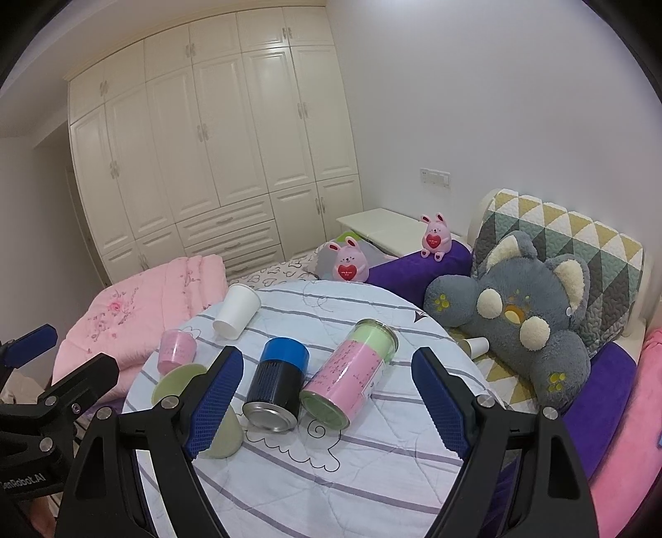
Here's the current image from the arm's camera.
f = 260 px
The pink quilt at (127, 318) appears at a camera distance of 87.6 centimeters.
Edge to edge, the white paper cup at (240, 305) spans 5.8 centimeters.
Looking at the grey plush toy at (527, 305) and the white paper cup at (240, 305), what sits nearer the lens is the white paper cup.
